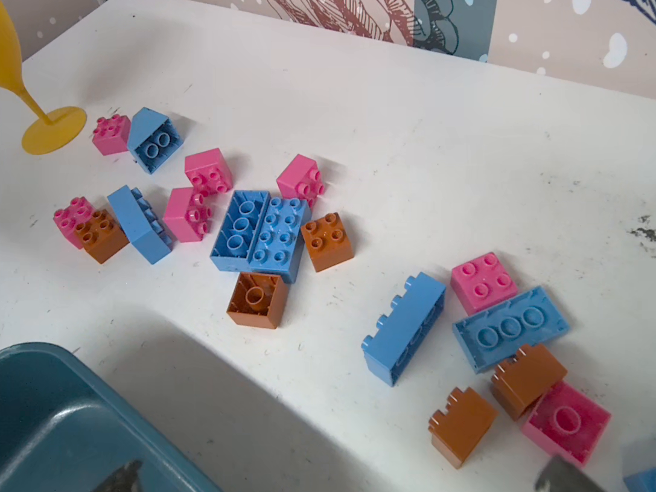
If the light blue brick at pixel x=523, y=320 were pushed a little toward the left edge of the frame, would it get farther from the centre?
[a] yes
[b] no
b
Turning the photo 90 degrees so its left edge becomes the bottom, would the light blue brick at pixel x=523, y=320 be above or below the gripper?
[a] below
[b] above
b
